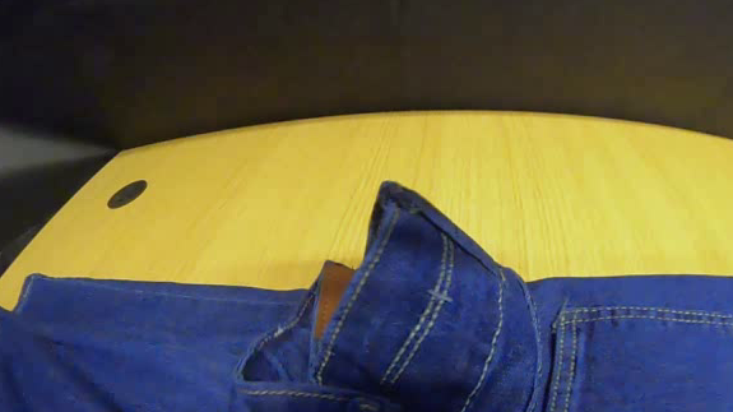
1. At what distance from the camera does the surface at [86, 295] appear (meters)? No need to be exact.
The depth is 0.25 m.
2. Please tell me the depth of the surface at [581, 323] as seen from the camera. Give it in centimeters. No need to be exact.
About 20 cm from the camera.
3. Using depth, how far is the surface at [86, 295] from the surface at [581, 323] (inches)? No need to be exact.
My estimate is 13 in.
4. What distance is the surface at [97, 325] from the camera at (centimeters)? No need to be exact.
The camera is 23 cm from the surface at [97, 325].
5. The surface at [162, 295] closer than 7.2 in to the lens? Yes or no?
no
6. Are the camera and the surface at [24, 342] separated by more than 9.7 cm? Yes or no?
yes
